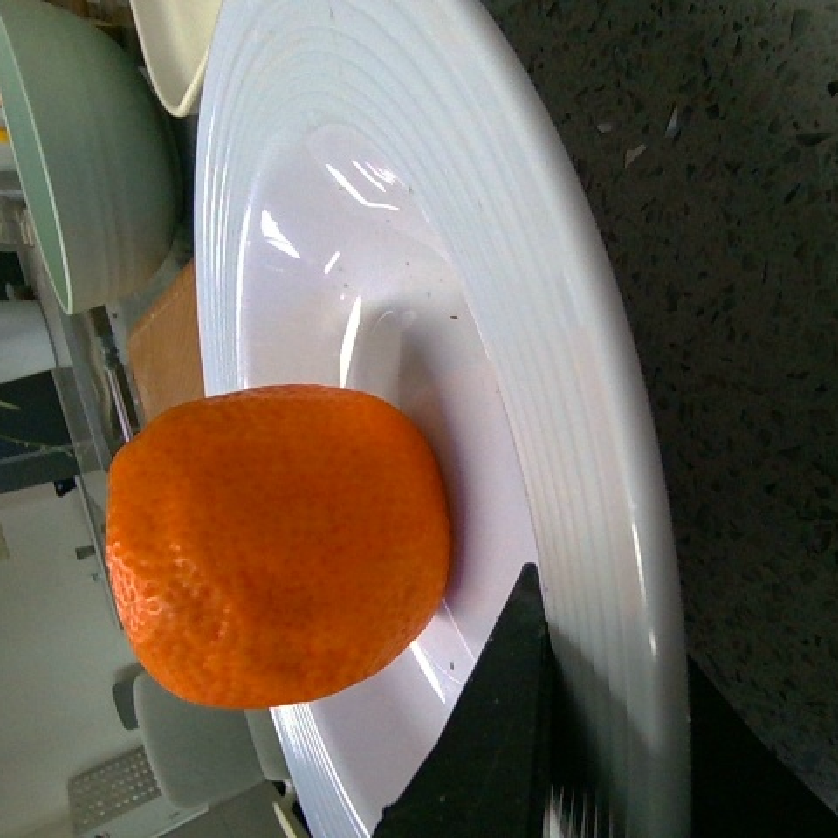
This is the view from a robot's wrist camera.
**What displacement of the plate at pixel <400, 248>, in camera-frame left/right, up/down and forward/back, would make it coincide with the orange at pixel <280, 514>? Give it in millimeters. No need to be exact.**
left by 19 millimeters, down by 52 millimeters, back by 20 millimeters

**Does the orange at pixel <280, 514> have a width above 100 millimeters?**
no

